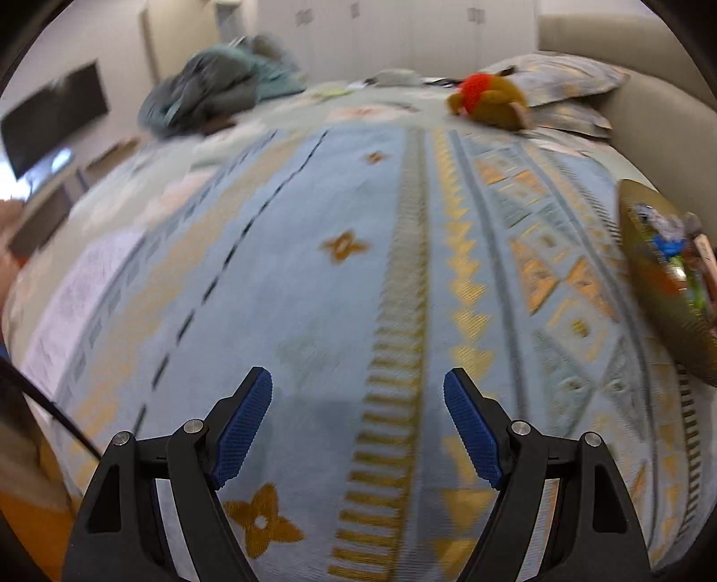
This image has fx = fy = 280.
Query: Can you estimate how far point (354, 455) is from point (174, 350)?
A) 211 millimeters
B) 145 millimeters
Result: B)
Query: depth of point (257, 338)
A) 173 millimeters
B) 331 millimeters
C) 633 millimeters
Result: A)
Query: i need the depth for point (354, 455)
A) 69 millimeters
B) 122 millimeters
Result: B)
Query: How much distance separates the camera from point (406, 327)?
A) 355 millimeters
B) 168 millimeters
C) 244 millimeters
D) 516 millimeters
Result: B)
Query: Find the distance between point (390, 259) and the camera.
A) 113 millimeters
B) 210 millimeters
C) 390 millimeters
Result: B)
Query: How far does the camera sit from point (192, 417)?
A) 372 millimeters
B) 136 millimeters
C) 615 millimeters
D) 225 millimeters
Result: B)
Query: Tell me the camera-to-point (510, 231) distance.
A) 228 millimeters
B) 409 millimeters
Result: A)
